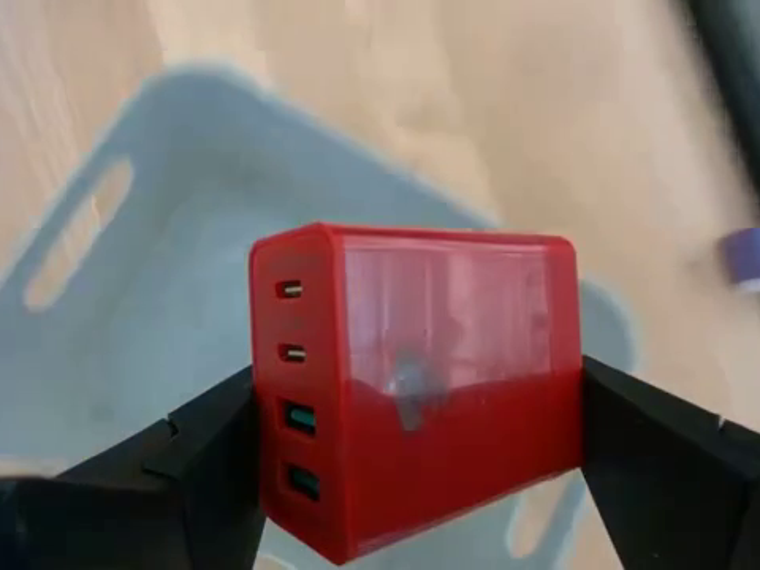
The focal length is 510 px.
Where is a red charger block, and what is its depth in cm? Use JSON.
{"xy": [418, 338], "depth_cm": 7.7}
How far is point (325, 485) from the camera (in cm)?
7.1
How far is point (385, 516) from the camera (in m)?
0.07
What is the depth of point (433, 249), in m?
0.08
